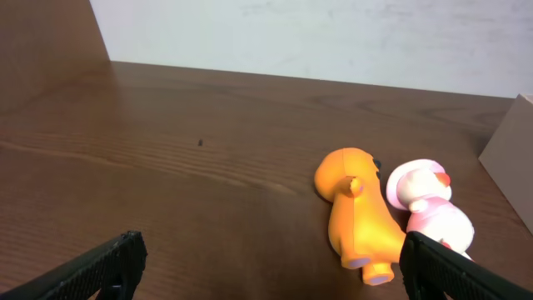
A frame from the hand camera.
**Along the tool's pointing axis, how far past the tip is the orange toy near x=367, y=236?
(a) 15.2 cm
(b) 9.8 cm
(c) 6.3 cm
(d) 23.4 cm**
(b) 9.8 cm

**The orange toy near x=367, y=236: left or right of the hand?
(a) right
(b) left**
(a) right

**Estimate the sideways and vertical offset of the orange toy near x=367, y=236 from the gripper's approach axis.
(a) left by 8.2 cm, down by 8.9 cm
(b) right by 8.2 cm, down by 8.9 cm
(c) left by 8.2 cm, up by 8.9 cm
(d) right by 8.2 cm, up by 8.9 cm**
(b) right by 8.2 cm, down by 8.9 cm

